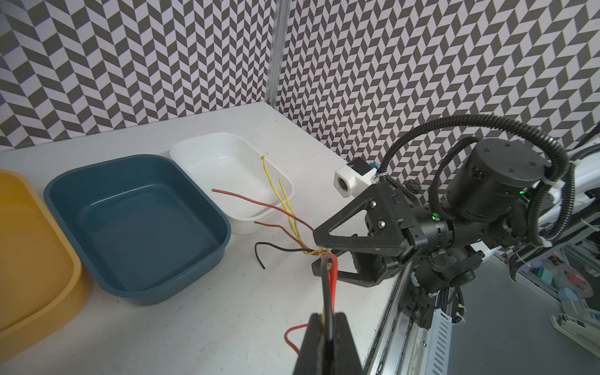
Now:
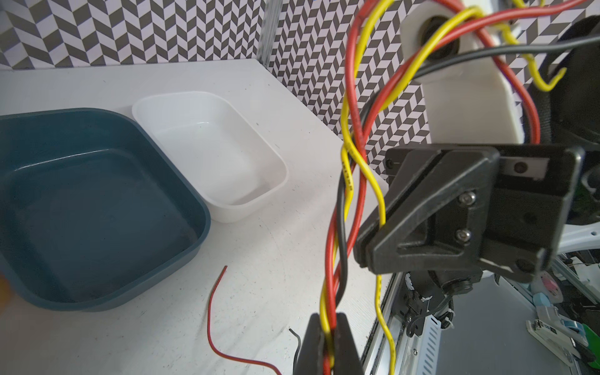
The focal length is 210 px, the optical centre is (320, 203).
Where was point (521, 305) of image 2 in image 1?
[543, 301]
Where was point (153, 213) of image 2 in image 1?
[186, 230]
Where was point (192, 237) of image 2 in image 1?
[217, 245]
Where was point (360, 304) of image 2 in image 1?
[367, 300]
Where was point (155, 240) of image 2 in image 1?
[188, 251]
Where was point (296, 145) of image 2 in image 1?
[302, 167]
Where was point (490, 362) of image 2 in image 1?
[509, 356]
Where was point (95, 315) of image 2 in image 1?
[146, 308]
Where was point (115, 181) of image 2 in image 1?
[158, 208]
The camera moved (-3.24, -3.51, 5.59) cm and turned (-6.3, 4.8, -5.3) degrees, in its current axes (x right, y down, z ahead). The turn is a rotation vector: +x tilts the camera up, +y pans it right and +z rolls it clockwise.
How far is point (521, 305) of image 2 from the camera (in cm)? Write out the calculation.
In image 1: (543, 301)
Lens distortion: small, but non-square pixels can throw off triangulation
Estimated depth ≈ 63.7 cm
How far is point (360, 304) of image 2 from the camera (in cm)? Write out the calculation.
In image 1: (367, 300)
Lens distortion: small, but non-square pixels can throw off triangulation
Estimated depth ≈ 40.7 cm
